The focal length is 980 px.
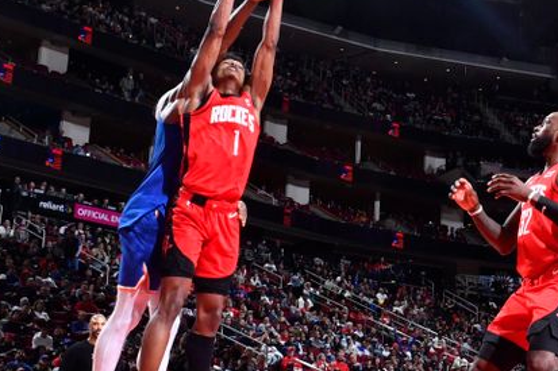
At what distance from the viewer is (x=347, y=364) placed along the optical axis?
67.6 ft

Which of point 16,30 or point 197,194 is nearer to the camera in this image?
point 197,194

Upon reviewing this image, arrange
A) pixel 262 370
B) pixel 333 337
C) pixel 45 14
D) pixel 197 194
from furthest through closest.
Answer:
pixel 45 14
pixel 333 337
pixel 262 370
pixel 197 194

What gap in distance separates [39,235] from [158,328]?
19206mm

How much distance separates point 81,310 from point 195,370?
13.4 m

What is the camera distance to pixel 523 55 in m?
35.6

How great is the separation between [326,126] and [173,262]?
28.1m

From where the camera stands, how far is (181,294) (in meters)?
4.85

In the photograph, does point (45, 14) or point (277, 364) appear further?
point (45, 14)

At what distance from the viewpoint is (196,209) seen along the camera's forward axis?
4.91 meters

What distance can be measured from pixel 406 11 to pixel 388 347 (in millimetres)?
16063

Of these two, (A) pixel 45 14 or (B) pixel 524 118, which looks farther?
(B) pixel 524 118

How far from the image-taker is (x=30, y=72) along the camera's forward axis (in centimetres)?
2656

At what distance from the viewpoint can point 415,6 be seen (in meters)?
36.2

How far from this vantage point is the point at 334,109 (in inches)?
1263

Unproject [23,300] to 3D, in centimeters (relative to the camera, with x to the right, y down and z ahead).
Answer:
(-445, 201, 1762)

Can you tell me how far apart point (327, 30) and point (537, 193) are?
28903 millimetres

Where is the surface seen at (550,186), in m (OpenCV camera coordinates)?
(1.47, 0.01, 5.17)

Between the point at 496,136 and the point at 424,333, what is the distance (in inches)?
417

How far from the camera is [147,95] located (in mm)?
30612

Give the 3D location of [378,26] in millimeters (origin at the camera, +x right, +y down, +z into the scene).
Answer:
(3664, -5853, 35541)

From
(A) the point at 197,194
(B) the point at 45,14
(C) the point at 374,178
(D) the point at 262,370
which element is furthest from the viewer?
(C) the point at 374,178

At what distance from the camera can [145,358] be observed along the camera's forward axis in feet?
16.2
